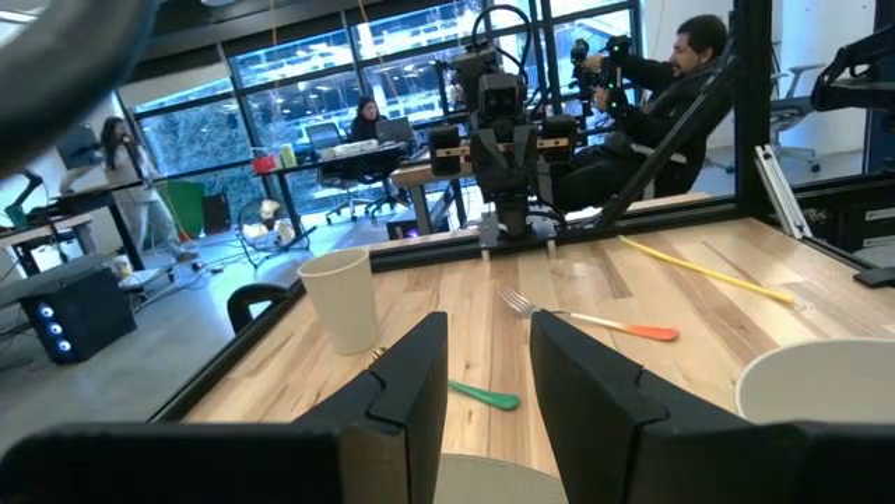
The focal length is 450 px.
What is the remaining forward travel for the fingers to reach the slim green-handled utensil seen at (505, 401)?
a. 23.4 centimetres
b. 12.3 centimetres
c. 85.4 centimetres
d. 44.7 centimetres
-> a.
In the wrist camera image, does the gripper need to move up or down to point straight at the slim green-handled utensil seen at (505, 401)?
a. up
b. down
-> b.
Distance between end-effector fingertips and the silver metal fork?
a. 39.4 centimetres
b. 20.6 centimetres
-> a.
Horizontal alignment with the slim green-handled utensil seen at (505, 401) requires moving which way, left or right?
a. left
b. right
-> b.
